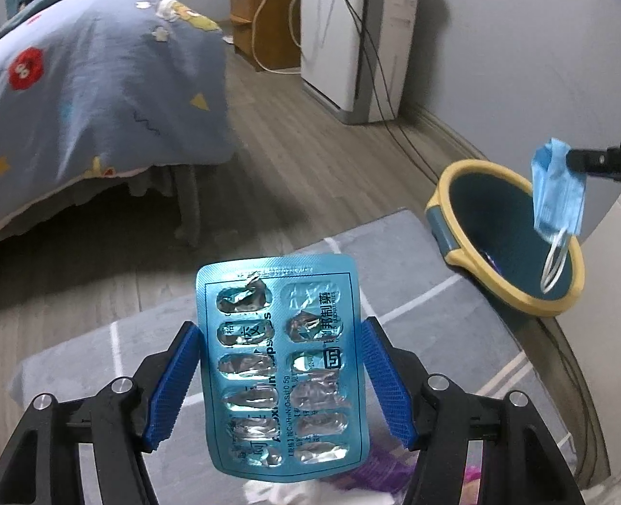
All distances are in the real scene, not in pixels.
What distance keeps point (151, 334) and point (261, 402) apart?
19.7cm

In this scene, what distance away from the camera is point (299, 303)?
0.11m

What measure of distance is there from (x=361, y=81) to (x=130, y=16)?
700 mm

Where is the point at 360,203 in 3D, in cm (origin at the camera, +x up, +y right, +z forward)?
(11.7, 12.2, 70.0)

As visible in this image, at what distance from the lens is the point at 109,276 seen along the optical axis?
1.734ft

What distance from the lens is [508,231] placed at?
44.6 cm

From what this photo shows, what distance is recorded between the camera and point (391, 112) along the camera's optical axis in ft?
3.12

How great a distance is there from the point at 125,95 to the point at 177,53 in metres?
0.10

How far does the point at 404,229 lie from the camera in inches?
13.38

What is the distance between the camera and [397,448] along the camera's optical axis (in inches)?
7.90

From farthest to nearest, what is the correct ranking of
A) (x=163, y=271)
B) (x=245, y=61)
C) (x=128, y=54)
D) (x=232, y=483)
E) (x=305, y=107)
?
(x=245, y=61)
(x=305, y=107)
(x=163, y=271)
(x=128, y=54)
(x=232, y=483)

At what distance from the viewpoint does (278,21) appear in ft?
3.48

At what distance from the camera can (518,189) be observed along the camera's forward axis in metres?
0.40

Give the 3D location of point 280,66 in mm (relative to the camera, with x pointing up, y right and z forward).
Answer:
(920, -129, 1261)

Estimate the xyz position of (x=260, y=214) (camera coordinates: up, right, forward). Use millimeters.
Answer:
(86, -113, 660)

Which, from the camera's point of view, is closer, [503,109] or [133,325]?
[133,325]

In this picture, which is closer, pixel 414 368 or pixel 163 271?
pixel 414 368

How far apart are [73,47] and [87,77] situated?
0.07m

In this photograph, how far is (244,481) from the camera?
0.18m

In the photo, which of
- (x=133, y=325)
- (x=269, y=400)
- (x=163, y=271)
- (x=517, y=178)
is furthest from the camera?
(x=163, y=271)

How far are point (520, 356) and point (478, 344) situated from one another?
59 mm

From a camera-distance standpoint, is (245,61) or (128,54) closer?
(128,54)

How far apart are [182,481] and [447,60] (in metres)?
1.10
